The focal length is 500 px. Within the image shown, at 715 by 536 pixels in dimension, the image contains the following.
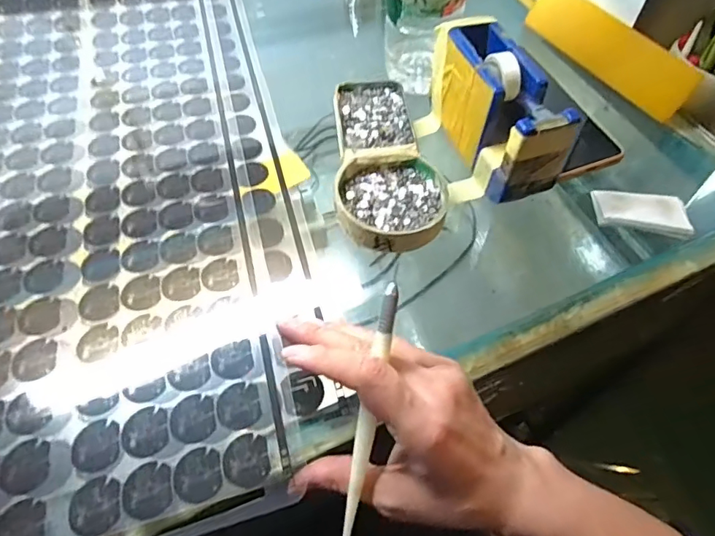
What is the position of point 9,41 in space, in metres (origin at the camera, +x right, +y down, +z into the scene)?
(-0.331, -0.217, 0.477)

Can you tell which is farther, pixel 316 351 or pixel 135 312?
pixel 135 312

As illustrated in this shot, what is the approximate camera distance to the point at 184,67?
46.5 centimetres

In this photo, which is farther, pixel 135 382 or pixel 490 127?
pixel 490 127

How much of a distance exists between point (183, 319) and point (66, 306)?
7.5cm

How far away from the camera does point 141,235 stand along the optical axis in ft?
1.176

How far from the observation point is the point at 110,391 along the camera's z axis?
298mm

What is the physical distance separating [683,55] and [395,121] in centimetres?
28.7

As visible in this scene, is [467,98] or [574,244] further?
[574,244]

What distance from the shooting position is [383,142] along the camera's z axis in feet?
1.324

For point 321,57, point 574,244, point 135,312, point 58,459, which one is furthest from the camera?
point 321,57

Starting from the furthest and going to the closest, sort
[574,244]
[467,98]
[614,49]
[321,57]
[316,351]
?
[321,57] > [574,244] > [614,49] > [467,98] > [316,351]

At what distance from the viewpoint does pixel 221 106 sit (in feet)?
1.425

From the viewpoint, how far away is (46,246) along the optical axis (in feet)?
1.160

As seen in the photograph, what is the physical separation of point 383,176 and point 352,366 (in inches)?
7.18

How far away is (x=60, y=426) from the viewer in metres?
0.289

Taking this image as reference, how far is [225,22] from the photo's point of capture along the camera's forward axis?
508 mm

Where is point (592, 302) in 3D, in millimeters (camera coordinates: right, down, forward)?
(161, 22, 338)

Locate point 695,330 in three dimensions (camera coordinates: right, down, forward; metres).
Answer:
(0.531, 0.096, 0.771)

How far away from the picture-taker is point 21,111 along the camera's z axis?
430 millimetres

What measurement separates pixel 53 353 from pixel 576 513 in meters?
0.307

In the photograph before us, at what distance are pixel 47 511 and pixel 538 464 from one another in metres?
0.254

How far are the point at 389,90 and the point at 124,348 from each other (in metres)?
0.294
